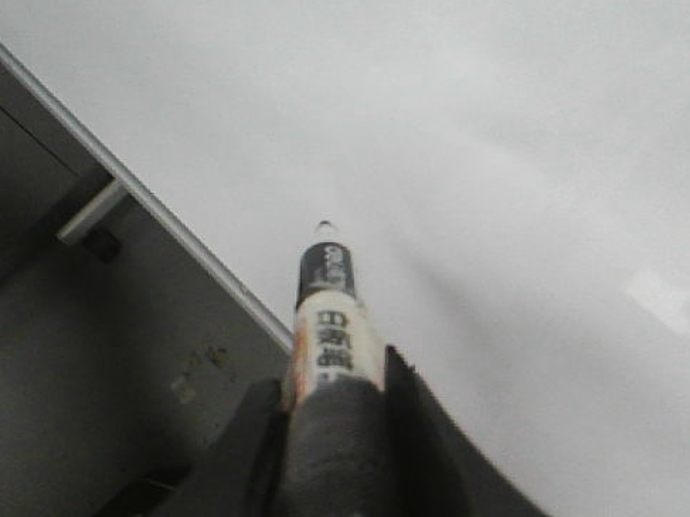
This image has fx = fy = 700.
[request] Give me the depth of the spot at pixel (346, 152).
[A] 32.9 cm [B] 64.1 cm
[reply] A
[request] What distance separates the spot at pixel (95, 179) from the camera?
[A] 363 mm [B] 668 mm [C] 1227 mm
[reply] C
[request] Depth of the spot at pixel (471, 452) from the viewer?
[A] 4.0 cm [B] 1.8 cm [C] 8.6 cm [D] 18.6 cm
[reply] C
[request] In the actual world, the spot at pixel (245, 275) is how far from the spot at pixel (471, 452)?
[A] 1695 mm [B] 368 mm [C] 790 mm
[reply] B
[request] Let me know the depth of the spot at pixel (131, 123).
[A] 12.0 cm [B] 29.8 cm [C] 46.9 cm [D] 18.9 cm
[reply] C
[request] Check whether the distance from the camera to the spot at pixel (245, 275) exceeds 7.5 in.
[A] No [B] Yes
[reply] B
